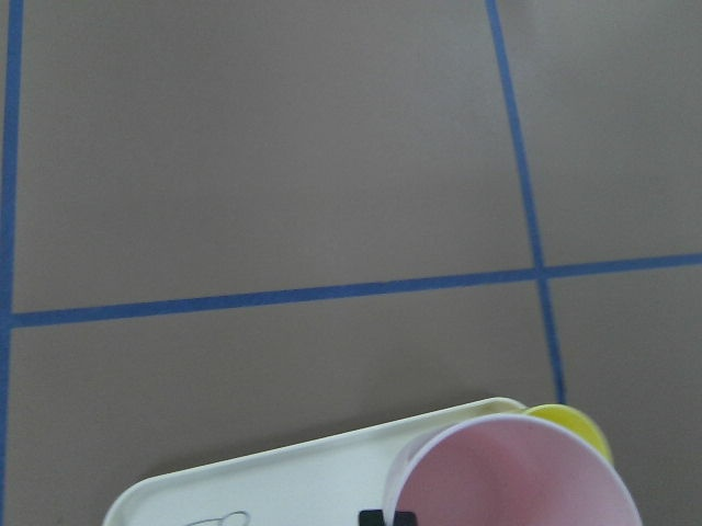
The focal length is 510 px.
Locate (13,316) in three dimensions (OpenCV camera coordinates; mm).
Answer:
(-237, 35, 356)

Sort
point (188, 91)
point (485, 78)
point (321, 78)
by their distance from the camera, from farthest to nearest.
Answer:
1. point (485, 78)
2. point (321, 78)
3. point (188, 91)

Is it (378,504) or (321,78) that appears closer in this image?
(378,504)

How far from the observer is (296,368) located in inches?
15.26

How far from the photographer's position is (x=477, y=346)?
420 mm

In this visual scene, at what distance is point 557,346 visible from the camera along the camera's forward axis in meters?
0.434

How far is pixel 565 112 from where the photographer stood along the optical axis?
48.8 centimetres

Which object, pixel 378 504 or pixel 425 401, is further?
pixel 425 401

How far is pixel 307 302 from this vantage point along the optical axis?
1.312 ft

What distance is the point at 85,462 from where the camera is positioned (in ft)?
1.135

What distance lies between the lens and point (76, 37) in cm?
40.8

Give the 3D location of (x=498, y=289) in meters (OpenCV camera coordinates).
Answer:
(0.125, 0.020, 0.435)

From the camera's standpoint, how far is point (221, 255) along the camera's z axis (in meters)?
0.394

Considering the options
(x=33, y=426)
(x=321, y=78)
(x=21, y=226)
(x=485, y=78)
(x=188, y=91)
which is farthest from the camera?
(x=485, y=78)

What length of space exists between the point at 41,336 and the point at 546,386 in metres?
0.390

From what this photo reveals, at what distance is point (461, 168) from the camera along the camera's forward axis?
0.452 meters

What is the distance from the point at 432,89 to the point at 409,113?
0.035 m

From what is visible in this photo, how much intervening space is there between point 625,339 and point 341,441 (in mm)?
266

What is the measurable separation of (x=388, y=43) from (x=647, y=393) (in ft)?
1.268

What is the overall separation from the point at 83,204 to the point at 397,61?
291 millimetres

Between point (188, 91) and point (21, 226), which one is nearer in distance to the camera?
point (21, 226)

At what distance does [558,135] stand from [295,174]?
0.831 feet

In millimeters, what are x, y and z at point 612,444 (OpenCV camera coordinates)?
(218, 150, 426)
